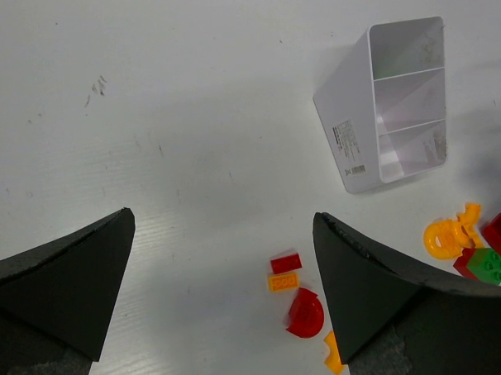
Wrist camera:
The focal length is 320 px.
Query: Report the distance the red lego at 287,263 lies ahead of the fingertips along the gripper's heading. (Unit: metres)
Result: 0.076 m
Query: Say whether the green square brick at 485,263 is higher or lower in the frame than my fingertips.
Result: lower
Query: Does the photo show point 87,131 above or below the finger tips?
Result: above
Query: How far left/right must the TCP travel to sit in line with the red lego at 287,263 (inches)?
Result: 2.5 in to the right
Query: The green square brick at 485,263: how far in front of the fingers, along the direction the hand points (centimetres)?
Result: 8.7 cm
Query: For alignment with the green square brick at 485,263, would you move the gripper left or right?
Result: right
